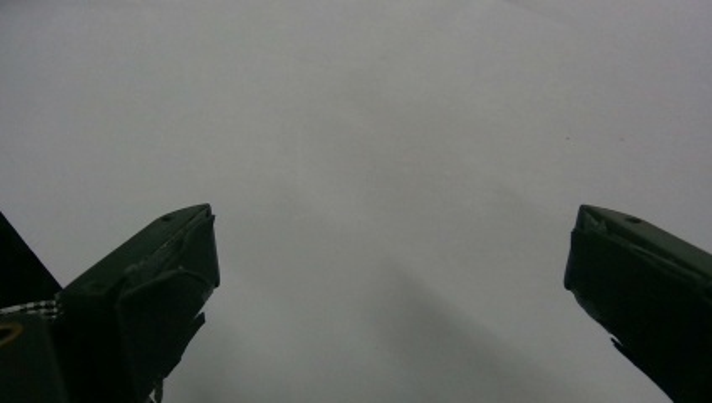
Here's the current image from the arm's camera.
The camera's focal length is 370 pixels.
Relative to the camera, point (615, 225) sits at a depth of 77 mm.
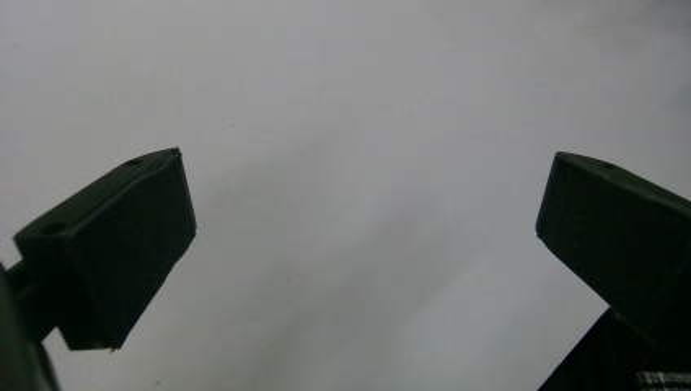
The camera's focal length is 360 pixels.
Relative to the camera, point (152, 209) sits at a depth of 77 mm.
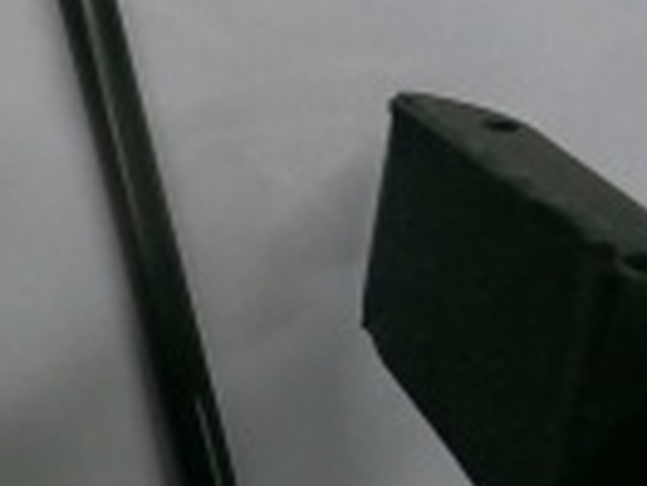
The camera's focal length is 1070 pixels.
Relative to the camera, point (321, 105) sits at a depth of 118 mm.
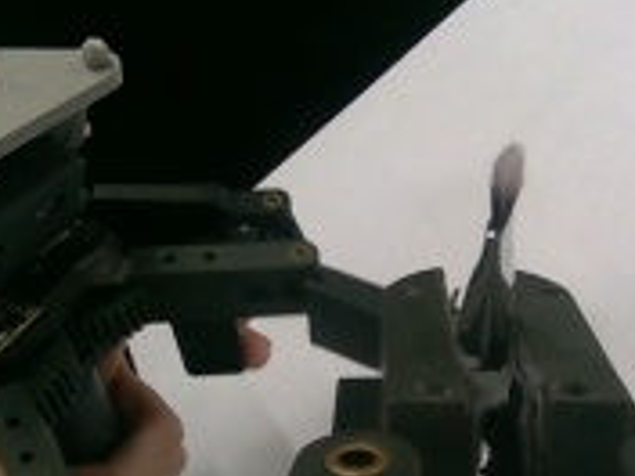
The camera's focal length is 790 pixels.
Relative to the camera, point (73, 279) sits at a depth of 207 mm.
